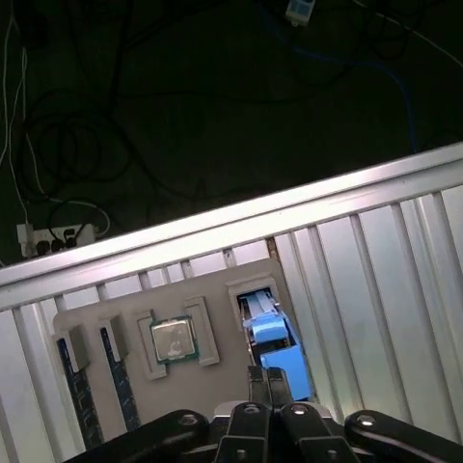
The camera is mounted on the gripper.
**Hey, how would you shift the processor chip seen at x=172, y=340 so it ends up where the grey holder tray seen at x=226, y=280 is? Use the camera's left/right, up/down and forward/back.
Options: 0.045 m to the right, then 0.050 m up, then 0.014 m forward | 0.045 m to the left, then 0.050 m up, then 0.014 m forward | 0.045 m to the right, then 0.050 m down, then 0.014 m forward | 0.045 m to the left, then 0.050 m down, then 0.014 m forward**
0.045 m to the right, then 0.050 m up, then 0.014 m forward

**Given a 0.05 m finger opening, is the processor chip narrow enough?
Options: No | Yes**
Yes

